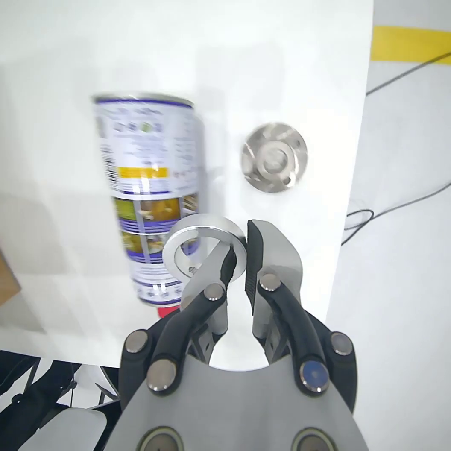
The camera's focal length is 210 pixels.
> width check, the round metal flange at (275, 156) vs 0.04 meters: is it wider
yes
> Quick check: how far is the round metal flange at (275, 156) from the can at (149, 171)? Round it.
About 9 centimeters apart.
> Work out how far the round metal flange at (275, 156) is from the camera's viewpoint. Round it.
Roughly 17 centimeters from the viewpoint.
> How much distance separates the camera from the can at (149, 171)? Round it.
About 13 centimeters.
